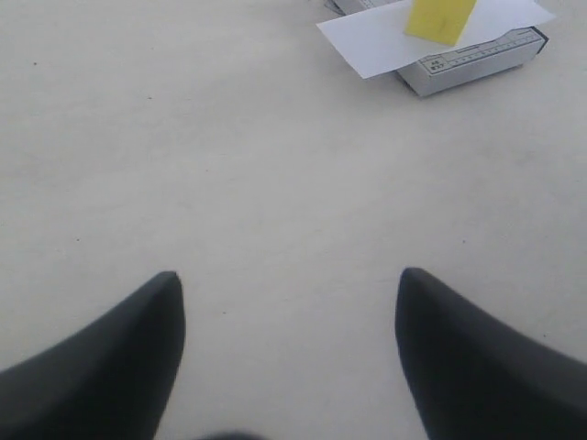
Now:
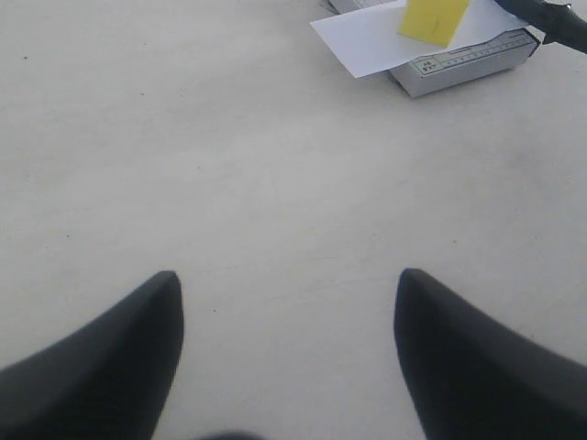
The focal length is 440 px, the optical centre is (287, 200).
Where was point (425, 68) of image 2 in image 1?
[433, 67]
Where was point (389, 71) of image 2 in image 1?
[396, 72]
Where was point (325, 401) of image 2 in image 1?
[333, 403]
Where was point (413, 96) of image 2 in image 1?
[421, 96]
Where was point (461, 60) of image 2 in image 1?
[469, 58]
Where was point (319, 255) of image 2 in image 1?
[326, 256]
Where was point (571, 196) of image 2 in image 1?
[583, 195]
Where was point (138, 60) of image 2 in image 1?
[146, 65]
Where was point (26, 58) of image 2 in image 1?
[35, 64]
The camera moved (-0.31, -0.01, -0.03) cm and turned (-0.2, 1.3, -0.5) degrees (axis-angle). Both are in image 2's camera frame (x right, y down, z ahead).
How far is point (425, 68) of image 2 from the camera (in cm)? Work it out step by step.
Match in image 1: (433, 67)
Lens distortion: small
Without the rotation = (433, 67) rotated by (0.2, -1.3, 0.5) degrees = (423, 68)
Disparity in x = 423 − 425 = -2 px, too small to triangulate
Depth by eye ≈ 48.8 cm
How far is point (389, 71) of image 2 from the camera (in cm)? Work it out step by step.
Match in image 1: (396, 72)
Lens distortion: small
Without the rotation = (396, 72) rotated by (0.2, -1.3, 0.5) degrees = (387, 72)
Disparity in x = 387 − 389 = -2 px, too small to triangulate
Depth by eye ≈ 53.2 cm
